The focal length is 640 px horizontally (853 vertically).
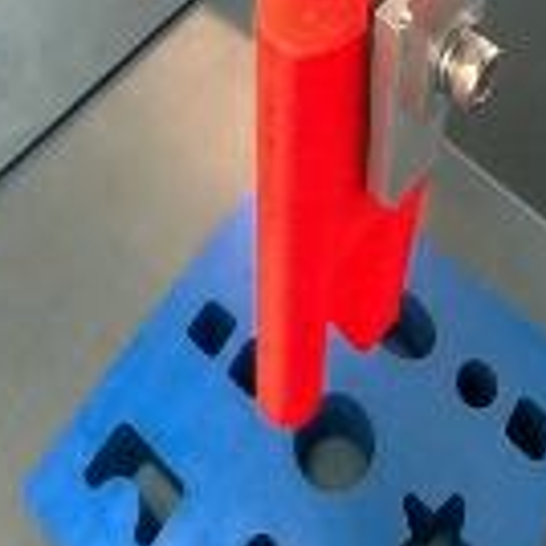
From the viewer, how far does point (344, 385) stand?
348 millimetres

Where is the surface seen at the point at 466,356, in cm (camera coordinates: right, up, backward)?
(10.8, -3.5, -34.8)

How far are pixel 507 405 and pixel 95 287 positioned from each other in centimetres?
27.7

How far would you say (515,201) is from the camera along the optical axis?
0.446 m

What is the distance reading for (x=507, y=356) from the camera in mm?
346

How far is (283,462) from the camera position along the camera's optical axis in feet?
1.101

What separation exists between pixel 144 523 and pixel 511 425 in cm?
20.5

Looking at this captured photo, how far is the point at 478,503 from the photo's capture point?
0.315 meters

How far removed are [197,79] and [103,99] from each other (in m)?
0.076

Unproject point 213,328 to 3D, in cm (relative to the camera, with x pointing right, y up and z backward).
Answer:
(-3.5, -2.5, -39.0)

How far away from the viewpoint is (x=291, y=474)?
332 millimetres

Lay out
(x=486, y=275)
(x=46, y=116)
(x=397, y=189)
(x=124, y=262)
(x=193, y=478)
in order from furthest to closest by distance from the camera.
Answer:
(x=46, y=116)
(x=124, y=262)
(x=486, y=275)
(x=193, y=478)
(x=397, y=189)

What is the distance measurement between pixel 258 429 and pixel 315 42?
247mm

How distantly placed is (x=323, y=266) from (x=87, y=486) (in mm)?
237

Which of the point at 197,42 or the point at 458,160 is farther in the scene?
the point at 197,42

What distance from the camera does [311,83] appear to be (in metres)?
0.119

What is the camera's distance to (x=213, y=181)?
478 mm

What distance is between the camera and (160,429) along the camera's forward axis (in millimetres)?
349

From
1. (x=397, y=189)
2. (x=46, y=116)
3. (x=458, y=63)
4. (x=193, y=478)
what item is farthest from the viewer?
(x=46, y=116)

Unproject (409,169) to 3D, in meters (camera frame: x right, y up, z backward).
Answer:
(0.029, 0.017, -0.134)

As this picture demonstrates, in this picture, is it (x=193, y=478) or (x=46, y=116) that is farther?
(x=46, y=116)

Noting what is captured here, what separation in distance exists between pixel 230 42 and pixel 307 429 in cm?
28.0

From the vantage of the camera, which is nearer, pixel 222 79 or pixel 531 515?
pixel 531 515
